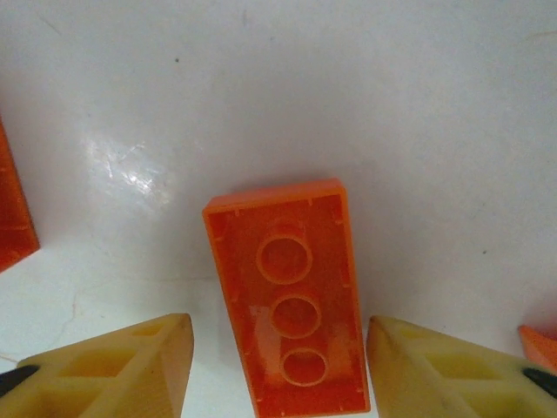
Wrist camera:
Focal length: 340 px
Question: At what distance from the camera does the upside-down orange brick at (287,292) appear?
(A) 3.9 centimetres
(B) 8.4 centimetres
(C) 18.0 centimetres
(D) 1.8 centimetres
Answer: B

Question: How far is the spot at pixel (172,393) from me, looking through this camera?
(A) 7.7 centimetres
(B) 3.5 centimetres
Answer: A

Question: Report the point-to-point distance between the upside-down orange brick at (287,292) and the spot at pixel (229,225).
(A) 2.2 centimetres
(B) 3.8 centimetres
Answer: A

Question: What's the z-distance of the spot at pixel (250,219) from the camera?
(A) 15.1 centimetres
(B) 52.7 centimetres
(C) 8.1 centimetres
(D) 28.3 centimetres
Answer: C

